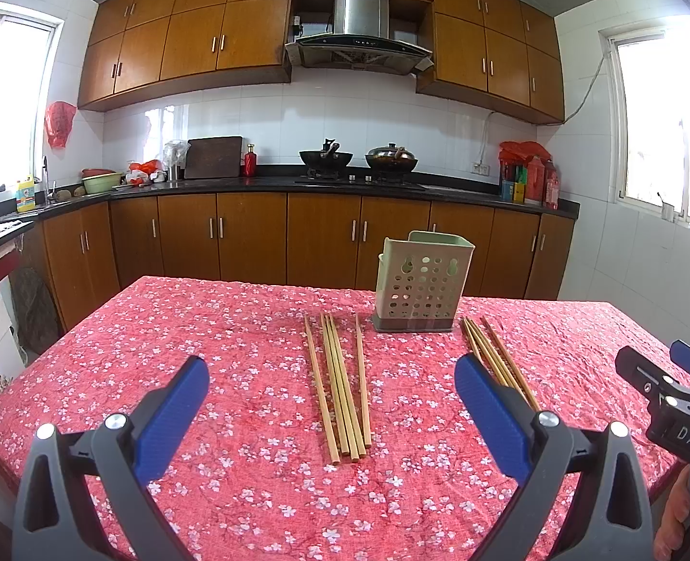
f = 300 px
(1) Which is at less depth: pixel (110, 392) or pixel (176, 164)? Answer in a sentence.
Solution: Between pixel (110, 392) and pixel (176, 164), the one more in the foreground is pixel (110, 392).
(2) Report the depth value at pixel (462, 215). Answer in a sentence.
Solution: The range from the camera to pixel (462, 215) is 1.50 m.
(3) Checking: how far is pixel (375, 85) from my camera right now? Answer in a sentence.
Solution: The camera depth at pixel (375, 85) is 1.68 m.
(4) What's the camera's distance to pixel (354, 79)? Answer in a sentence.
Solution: Pixel (354, 79) lies at roughly 1.66 m from the camera.
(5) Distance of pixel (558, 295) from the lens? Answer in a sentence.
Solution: In camera coordinates, pixel (558, 295) has a depth of 1.74 m.
